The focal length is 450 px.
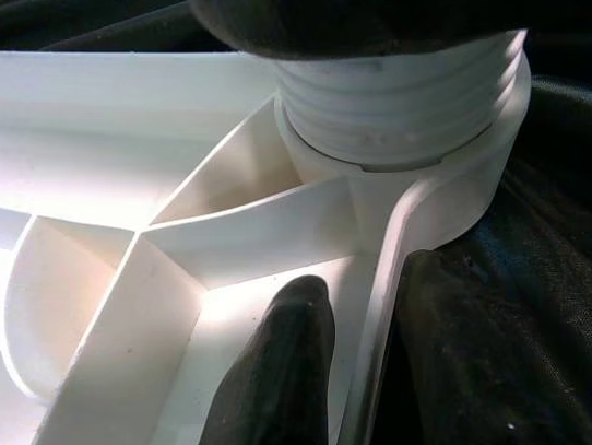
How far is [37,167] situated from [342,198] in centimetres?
15.1

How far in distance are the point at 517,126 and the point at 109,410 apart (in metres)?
0.115

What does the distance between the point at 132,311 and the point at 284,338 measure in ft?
0.215

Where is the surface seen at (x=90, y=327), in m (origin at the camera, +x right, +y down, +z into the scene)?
(-0.050, 0.026, 0.110)

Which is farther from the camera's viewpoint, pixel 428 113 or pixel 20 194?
pixel 20 194

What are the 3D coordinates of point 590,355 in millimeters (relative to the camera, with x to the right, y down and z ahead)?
(64, 29, 93)

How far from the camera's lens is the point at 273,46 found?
0.194ft

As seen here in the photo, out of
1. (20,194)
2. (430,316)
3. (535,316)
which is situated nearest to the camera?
(430,316)

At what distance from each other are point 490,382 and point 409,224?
42 millimetres

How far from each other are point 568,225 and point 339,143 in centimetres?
6.6

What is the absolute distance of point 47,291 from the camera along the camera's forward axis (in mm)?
129

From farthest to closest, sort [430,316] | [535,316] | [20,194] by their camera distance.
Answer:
[20,194] > [535,316] > [430,316]

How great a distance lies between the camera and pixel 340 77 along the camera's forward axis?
7.5cm

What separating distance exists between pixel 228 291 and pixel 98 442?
2.09 inches

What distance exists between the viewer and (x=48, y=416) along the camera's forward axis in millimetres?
97

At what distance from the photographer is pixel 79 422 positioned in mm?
102

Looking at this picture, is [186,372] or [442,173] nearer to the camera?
[442,173]

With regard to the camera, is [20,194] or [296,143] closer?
[296,143]

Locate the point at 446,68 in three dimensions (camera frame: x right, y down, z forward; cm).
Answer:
(2.5, -2.5, 7.2)

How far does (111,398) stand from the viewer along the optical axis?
0.366 feet

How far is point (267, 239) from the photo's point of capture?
0.126m

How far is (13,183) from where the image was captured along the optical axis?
0.639 feet

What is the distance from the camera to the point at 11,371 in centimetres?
11.2
